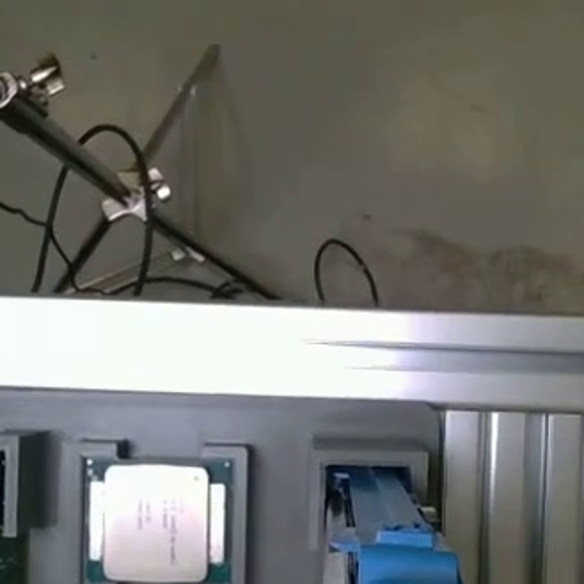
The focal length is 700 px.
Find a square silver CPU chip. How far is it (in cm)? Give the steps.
Position in the image: (157, 503)
Endpoints: (157, 464), (157, 581)
Size in the image = 581 - 464 = 117 px
True size: about 4.2 cm
Distance from the camera = focal length * true size / size in the image = 700 * 4.2 / 117 = 25.1 cm
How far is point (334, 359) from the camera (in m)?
0.269
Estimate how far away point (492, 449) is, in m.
0.270
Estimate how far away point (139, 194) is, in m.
0.729
